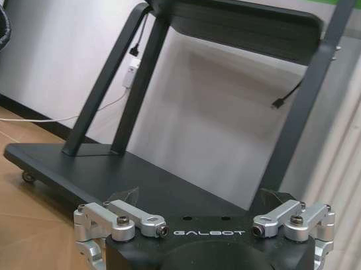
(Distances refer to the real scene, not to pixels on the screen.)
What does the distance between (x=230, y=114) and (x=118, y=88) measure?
47.9 cm

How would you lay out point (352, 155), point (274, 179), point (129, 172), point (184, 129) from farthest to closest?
point (184, 129), point (129, 172), point (352, 155), point (274, 179)

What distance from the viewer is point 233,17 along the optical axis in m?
0.620

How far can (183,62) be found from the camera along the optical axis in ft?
3.151

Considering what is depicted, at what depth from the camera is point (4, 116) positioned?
3.858ft

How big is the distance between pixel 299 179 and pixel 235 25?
19.61 inches

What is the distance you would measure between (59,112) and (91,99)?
54.4 centimetres

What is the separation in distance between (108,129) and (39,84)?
46.1 centimetres

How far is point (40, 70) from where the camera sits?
1.241m

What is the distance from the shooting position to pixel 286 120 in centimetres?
54.3

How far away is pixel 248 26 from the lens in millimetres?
635

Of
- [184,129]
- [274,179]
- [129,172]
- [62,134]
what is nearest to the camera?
[274,179]

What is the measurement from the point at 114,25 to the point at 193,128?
561mm

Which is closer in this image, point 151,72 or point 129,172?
point 129,172

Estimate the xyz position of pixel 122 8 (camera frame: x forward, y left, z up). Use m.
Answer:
(1.069, 0.238, 0.525)

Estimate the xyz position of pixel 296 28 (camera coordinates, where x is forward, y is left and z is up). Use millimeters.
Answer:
(555, -255, 233)

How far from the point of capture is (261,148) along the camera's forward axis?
0.843 metres

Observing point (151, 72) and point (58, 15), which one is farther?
point (58, 15)

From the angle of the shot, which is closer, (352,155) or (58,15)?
(352,155)

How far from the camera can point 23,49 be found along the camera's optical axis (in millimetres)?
1288

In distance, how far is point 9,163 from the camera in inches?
29.63

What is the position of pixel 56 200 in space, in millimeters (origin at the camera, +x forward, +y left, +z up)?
(644, 305, -163)

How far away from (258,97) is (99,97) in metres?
0.503
